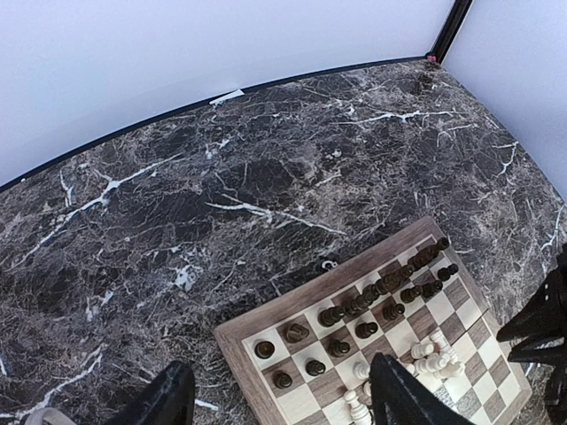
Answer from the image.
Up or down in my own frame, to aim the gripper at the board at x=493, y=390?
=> down
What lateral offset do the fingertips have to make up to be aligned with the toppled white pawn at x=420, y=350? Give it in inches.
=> 5.6 in to the right
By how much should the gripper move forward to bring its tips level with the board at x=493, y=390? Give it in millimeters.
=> 81 mm
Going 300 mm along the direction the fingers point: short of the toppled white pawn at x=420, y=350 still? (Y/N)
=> N
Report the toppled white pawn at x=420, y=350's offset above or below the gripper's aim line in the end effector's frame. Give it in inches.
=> 5.7 in down
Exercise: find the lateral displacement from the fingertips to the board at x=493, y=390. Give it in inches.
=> 9.7 in to the right
